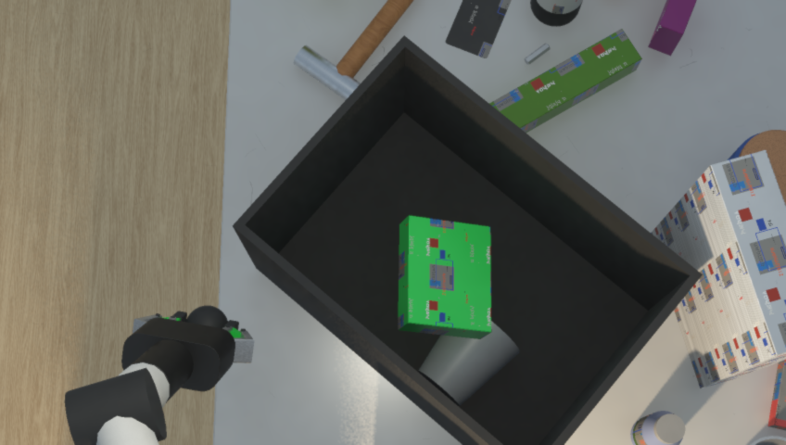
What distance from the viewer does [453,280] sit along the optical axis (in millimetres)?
1363

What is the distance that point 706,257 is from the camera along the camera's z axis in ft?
4.243

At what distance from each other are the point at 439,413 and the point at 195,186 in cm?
92.9

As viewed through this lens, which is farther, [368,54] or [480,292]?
[368,54]

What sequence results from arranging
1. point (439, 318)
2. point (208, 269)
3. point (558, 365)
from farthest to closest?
1. point (208, 269)
2. point (558, 365)
3. point (439, 318)

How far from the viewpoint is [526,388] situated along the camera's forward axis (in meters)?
1.454

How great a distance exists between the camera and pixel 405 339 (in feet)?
4.814

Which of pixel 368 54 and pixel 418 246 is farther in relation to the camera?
pixel 368 54

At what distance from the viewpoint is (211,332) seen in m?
1.203

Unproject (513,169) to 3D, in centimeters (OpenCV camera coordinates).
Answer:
(12.9, -5.7, 139.7)

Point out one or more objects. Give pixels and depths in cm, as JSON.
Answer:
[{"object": "box", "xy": [732, 267], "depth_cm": 121.9}]

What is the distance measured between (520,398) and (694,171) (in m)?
0.335

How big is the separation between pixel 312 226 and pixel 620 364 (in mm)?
421

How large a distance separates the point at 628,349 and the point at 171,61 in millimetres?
1176

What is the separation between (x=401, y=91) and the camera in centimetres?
144.1

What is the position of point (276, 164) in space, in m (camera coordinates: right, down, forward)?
(-0.136, -0.068, 1.517)

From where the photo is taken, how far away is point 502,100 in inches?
58.66

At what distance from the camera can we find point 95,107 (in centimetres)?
216.8
